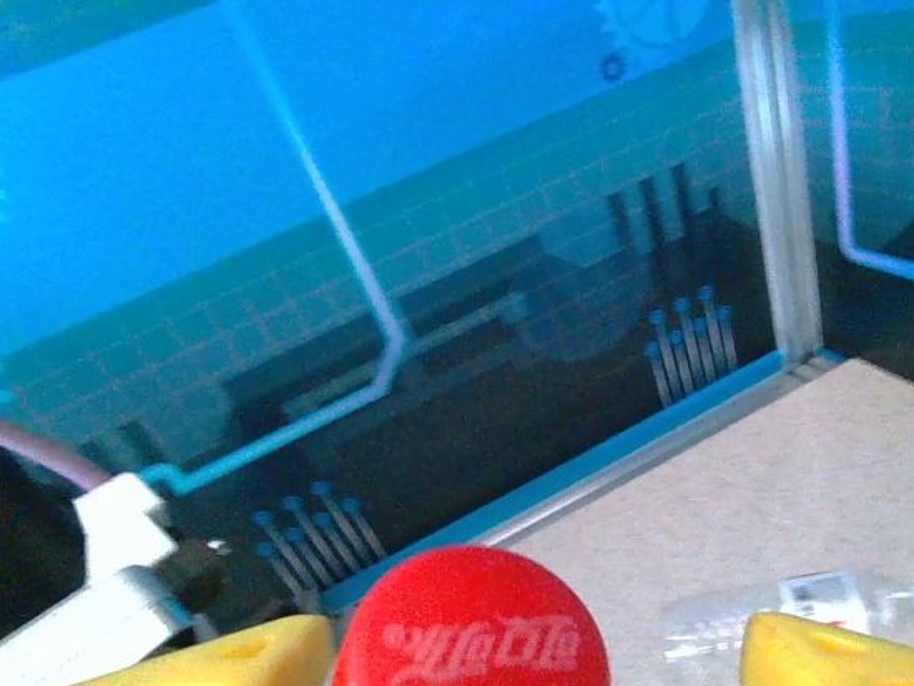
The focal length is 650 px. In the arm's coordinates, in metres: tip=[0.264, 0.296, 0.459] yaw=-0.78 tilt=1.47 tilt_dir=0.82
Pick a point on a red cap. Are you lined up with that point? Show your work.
Red cap: at (471, 671)
Spot straight below the gripper: (537, 646)
Offset right in the picture ~ -0.006 m
Offset up in the picture ~ -0.011 m
Picture right, in the arm's axes = (cos(yaw), sin(yaw)) = (cos(-0.78), sin(-0.78)) = (0.711, -0.703)
Picture up, in the arm's axes = (-sin(yaw), cos(yaw)) = (0.703, 0.711)
Move = offset right * picture right + offset up * picture up = -0.006 * (0.711, -0.703) + (-0.011) * (0.703, 0.711) = (-0.012, -0.004) m
New position = tip + move = (0.264, 0.296) + (-0.012, -0.004) = (0.252, 0.292) m
Distance to move = sqrt((-0.012)**2 + (-0.004)**2) = 0.013 m
Lined up (within 0.02 m)? 0.013 < 0.02, so yes
